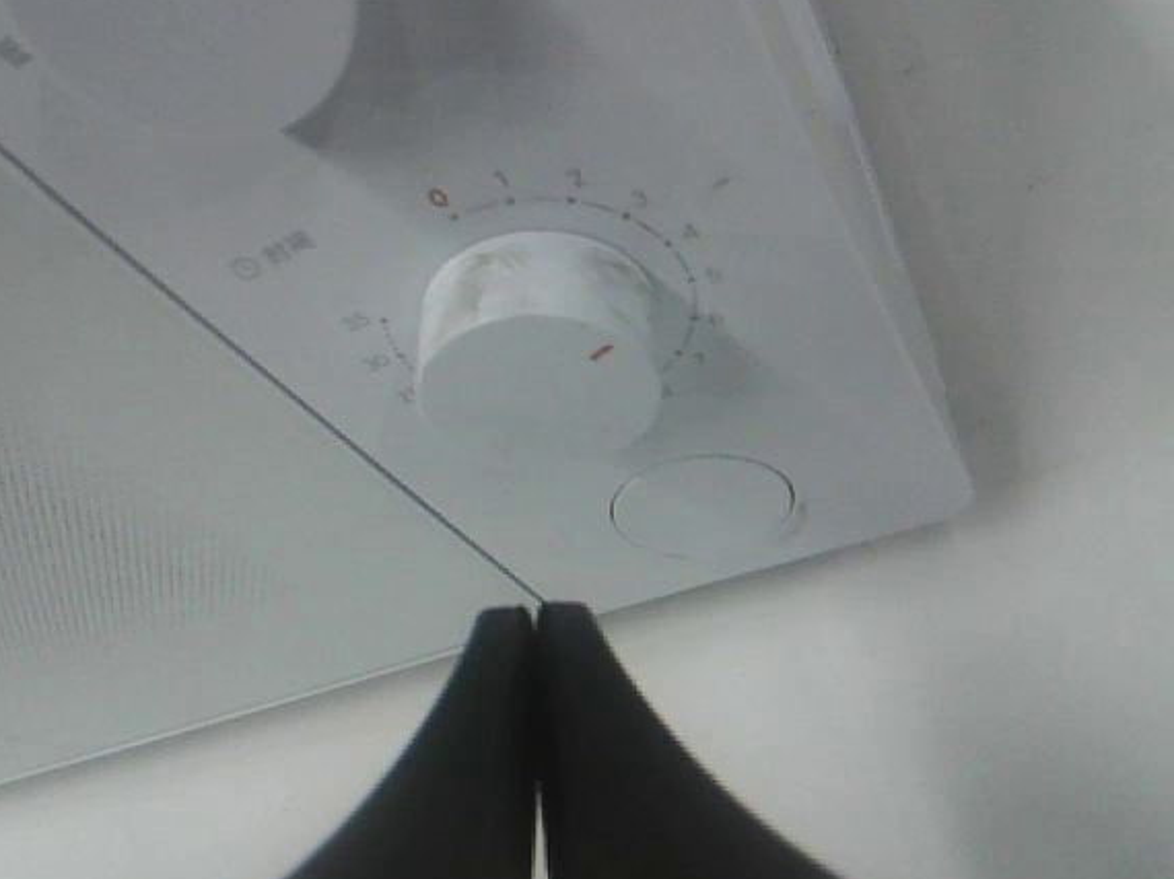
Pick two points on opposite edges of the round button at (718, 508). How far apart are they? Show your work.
Real span ≈ 3.5 cm
Edge pixels: (610, 508), (793, 508)
Span in the image = 793 - 610 = 183 px
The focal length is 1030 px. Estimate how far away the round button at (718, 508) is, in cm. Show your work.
Distance = focal length × real span / span in the image = 1030 × 3.5 / 183 = 19.7 cm
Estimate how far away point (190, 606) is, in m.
0.231
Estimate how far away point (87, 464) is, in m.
0.190
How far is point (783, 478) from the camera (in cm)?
19.2
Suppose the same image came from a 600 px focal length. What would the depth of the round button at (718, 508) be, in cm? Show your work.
Distance = focal length × real span / span in the image = 600 × 3.5 / 183 = 11.5 cm
